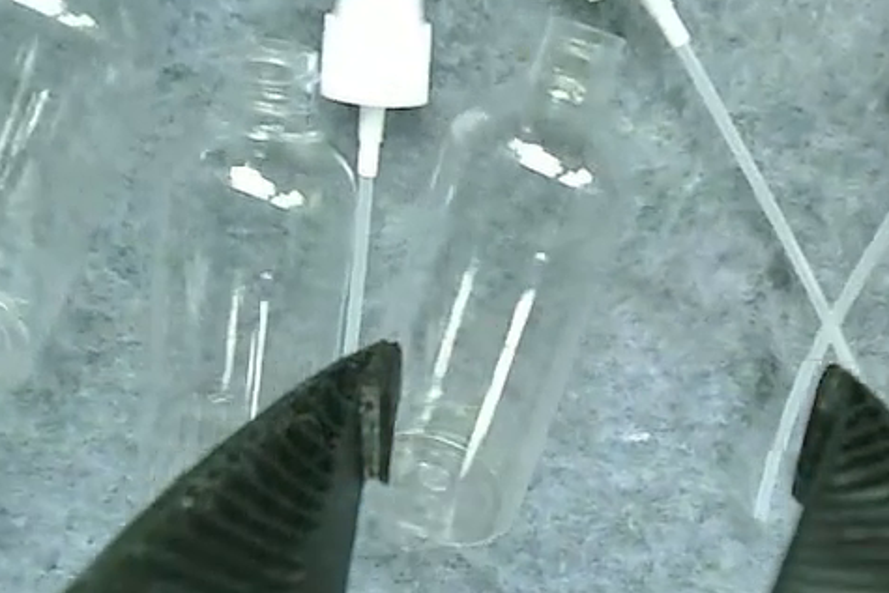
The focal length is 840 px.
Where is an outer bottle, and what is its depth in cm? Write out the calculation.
Position in the image: (253, 244)
Edge pixels: (157, 258), (347, 276)
Apparent size = sqrt((347 - 157)^2 + (276 - 258)^2) = 191 px
Real size ≈ 4.5 cm
Distance from the camera = focal length * real size / apparent size = 840 * 4.5 / 191 = 19.8 cm
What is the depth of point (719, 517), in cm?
21.7
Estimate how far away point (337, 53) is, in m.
0.169
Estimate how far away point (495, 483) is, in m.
0.217
